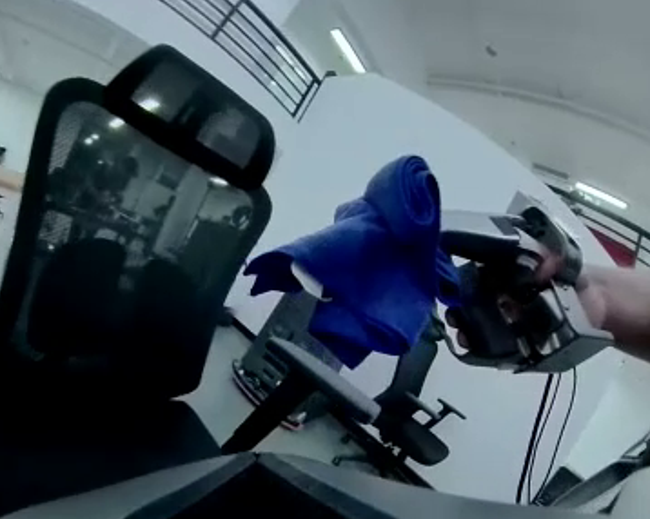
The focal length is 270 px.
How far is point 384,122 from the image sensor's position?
124.91 inches

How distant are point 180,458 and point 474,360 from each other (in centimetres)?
50.7

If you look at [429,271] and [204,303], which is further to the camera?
[204,303]

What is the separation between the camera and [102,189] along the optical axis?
383 mm

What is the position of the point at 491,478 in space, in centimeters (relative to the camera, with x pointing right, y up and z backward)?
(133.4, -147.9, -155.2)

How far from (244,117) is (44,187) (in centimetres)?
40.5

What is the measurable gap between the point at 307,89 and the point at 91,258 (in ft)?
14.71

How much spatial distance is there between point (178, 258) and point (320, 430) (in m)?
1.83

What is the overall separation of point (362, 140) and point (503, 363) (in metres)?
3.38

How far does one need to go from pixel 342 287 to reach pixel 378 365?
7.309 feet

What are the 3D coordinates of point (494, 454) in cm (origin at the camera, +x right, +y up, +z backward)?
(133.1, -130.7, -161.4)

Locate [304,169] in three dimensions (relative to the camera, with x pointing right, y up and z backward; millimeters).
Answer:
(-238, 1147, -3541)

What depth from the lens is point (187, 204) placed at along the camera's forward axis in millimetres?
522

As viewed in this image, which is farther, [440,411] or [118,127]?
[440,411]

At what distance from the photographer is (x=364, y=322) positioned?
6.47 inches

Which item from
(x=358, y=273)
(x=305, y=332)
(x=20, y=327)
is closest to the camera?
(x=358, y=273)

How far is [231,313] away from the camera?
3114 mm

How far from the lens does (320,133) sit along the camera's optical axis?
363.8 cm

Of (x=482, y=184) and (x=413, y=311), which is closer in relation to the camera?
(x=413, y=311)

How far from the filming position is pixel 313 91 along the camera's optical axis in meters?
4.13

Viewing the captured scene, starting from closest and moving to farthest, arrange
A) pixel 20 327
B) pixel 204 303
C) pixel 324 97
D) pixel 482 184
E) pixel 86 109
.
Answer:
pixel 20 327
pixel 86 109
pixel 204 303
pixel 482 184
pixel 324 97

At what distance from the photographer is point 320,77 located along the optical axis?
414.2 centimetres

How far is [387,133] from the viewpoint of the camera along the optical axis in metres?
3.09
